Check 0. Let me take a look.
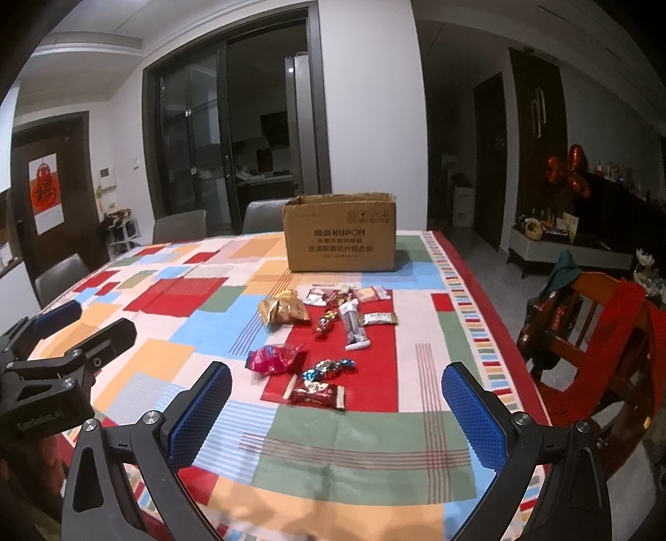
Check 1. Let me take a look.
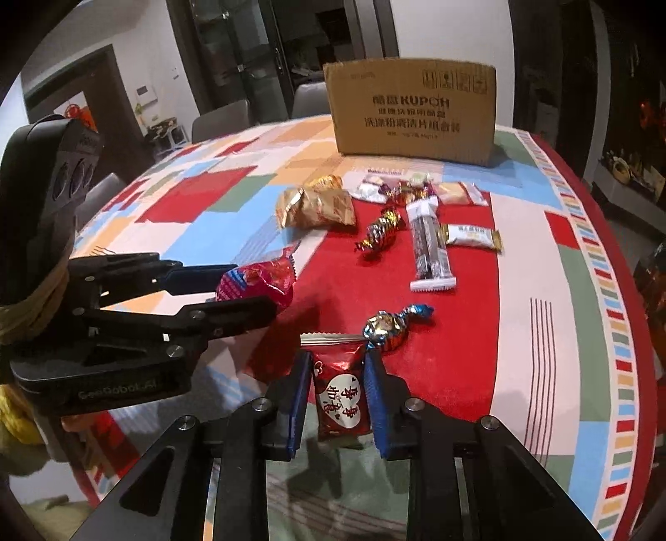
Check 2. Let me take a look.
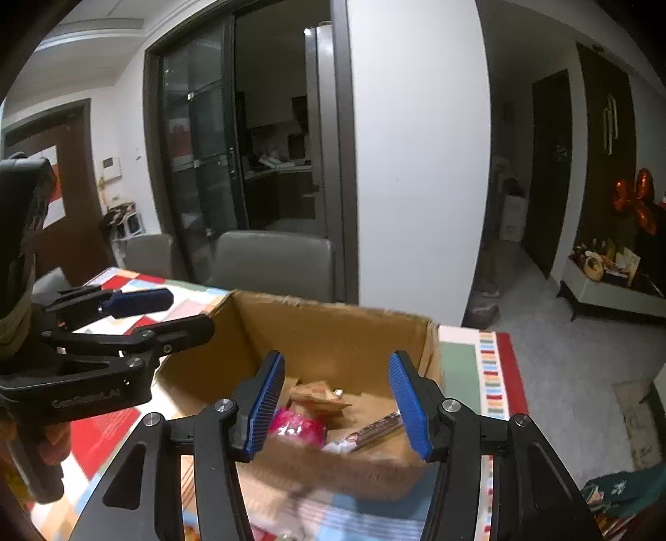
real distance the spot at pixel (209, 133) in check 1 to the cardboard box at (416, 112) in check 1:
938 mm
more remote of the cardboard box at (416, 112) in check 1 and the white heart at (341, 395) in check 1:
the cardboard box
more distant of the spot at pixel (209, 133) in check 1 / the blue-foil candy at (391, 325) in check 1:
the spot at pixel (209, 133) in check 1
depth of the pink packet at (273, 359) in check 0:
299 mm
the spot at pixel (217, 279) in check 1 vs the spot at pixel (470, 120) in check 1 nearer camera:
the spot at pixel (217, 279) in check 1
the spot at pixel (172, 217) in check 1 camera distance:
357 mm
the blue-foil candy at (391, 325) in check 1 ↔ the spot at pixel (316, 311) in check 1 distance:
57 mm
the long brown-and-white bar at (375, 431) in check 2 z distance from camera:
262 mm
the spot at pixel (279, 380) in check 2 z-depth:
108 mm
